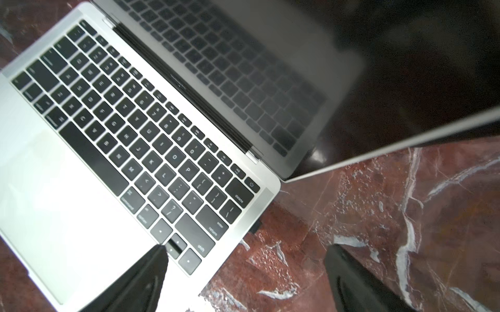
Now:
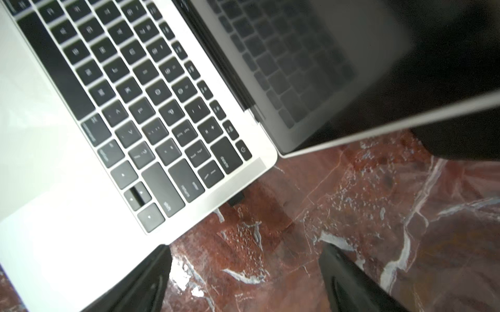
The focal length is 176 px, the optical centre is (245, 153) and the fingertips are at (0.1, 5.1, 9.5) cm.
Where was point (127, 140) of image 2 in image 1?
[158, 202]
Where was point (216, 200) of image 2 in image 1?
[239, 233]
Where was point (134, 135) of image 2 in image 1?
[163, 196]
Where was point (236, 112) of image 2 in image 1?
[239, 155]
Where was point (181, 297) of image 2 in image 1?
out of view
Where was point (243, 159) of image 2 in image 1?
[253, 192]
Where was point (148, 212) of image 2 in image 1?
[186, 257]
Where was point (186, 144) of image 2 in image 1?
[205, 192]
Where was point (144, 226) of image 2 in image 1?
[185, 270]
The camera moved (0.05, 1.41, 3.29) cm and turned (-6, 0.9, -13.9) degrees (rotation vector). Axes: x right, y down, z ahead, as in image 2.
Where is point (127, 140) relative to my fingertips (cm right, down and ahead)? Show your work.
In image 1: (158, 202)
Lens distortion: small
With the camera's turn undone = (158, 202) rotated by (6, -0.9, 13.9) degrees = (149, 161)
Disparity in x = 149 - 127 = 22 px
Pixels from centre = 149 - 245 = -96 px
Depth = (focal length · move right - pixels from centre · move ahead) / disparity = (176 · 0.05 - (-96) · 3.29) / 22 = (8.8 - (-315.84)) / 22 = 324.64 / 22 = 14.8 cm
Right of the camera = (x - centre x) · depth / focal length = (127 - 245) · 14.8 / 176 = -9.9 cm
Down from the camera = (y - centre y) · depth / focal length = (140 - 153) · 14.8 / 176 = -1.1 cm
From the fingertips = (right, down, depth) - fingertips = (-9.9, -1.1, 14.8) - (0.1, 5.1, 9.5) = (-10.0, -6.2, 5.3) cm
Is that point where the fingertips would close? no
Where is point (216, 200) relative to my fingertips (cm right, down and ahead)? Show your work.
In image 1: (239, 233)
Lens distortion: small
With the camera's turn undone = (239, 233) rotated by (6, -0.9, 13.9) degrees = (220, 208)
Disparity in y = 208 - 200 = 8 px, too small to triangulate
Depth by eye ≈ 14.1 cm
Right of the camera ≈ -2.4 cm
Down from the camera ≈ 3.6 cm
From the fingertips = (right, down, depth) - fingertips = (-2.4, 3.6, 14.1) - (0.1, 5.1, 9.5) = (-2.5, -1.5, 4.6) cm
Is that point where the fingertips would close? no
